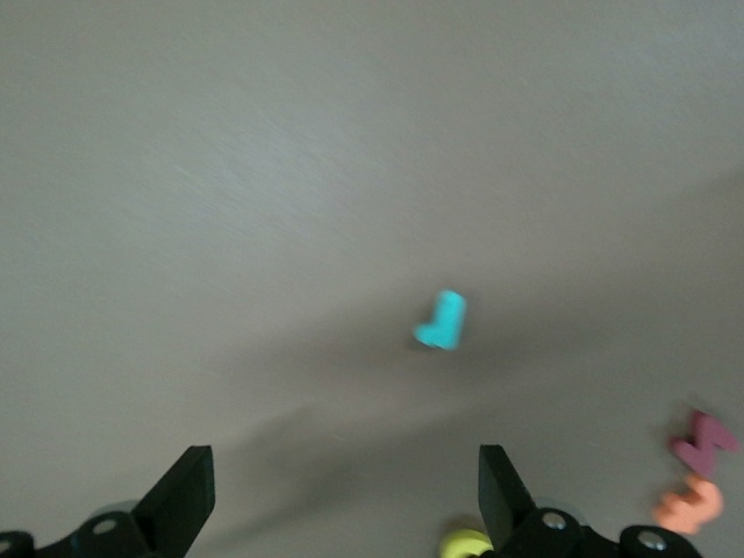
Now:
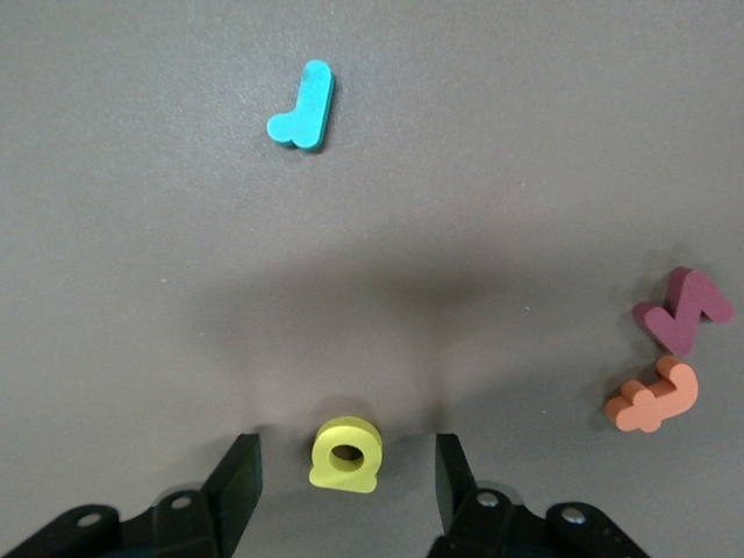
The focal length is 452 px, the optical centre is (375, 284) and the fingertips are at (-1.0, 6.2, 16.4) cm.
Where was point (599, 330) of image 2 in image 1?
[642, 456]
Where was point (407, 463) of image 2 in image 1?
out of view
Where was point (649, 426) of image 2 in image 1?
[688, 528]
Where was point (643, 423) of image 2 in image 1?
[683, 526]
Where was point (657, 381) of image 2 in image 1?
[687, 493]
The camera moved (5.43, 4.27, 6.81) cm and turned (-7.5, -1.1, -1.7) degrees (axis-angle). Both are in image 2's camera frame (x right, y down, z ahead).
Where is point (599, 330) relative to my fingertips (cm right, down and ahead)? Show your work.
In image 1: (642, 456)
Lens distortion: small
With the camera's turn undone = (642, 456) rotated by (7.5, 1.1, 1.7) degrees = (638, 400)
Disparity in y = 400 - 330 = 70 px
Pixels from centre = 400 - 284 = 116 px
Depth = (focal length · move down - pixels from centre · move ahead) / disparity = (452 · 4.27 - 116 · 6.81) / 70 = (1930.04 - 789.96) / 70 = 1140.08 / 70 = 16.3 cm
Right of the camera = (x - centre x) · depth / focal length = (599 - 375) · 16.3 / 452 = 8.1 cm
Down from the camera = (y - centre y) · depth / focal length = (330 - 284) · 16.3 / 452 = 1.7 cm
Offset = (right, down, depth) - fingertips = (8.1, 1.7, 16.3) - (-1.0, 6.2, 16.4) = (9.1, -4.5, -0.1) cm
Would the fingertips close on that exact spot? no
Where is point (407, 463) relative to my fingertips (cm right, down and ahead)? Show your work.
In image 1: out of view, so can't triangulate
Depth ≈ 16.3 cm
Right of the camera = (x - centre x) · depth / focal length = (407 - 375) · 16.3 / 452 = 1.2 cm
Down from the camera = (y - centre y) · depth / focal length = (463 - 284) · 16.3 / 452 = 6.5 cm
Offset = (right, down, depth) - fingertips = (1.2, 6.5, 16.3) - (-1.0, 6.2, 16.4) = (2.2, 0.3, -0.1) cm
Would the fingertips close on that exact spot? maybe
